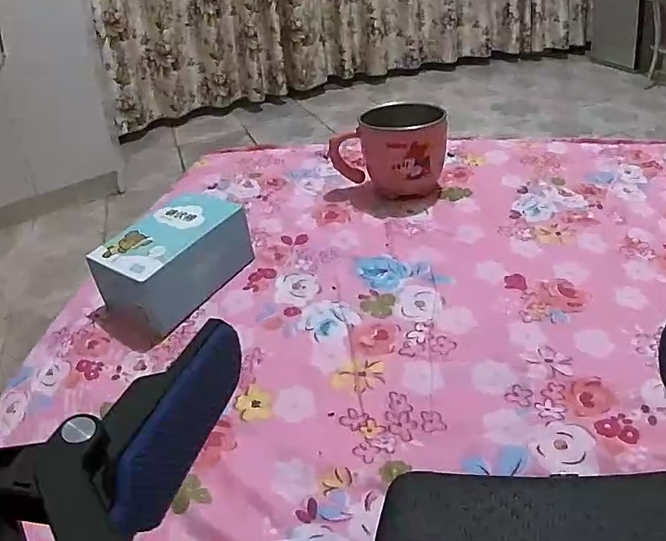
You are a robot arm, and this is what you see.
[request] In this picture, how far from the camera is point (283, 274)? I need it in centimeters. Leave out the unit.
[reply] 38.0
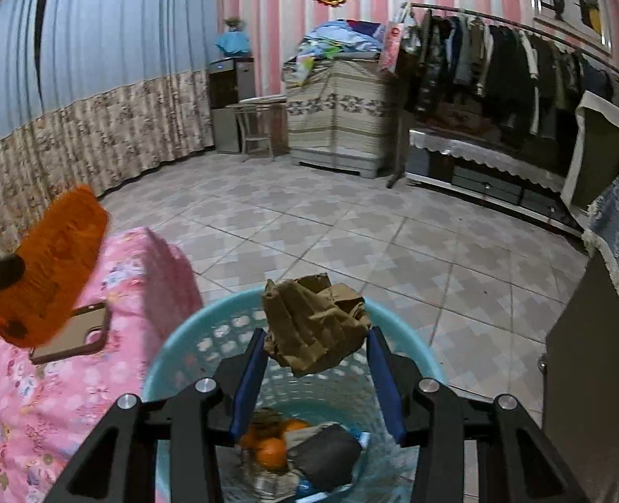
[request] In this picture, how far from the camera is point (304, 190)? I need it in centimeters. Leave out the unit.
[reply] 175.1
